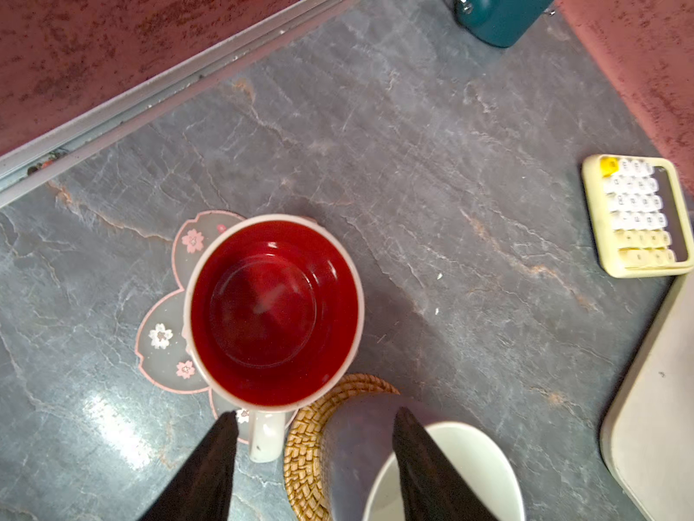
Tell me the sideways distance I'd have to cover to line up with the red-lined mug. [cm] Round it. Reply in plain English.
About 3 centimetres left, I think.

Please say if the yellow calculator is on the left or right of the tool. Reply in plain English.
Hmm, right.

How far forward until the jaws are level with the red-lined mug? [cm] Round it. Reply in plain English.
I'd say 11 centimetres.

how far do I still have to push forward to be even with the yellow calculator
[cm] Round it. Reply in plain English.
Roughly 23 centimetres ahead of the tips.

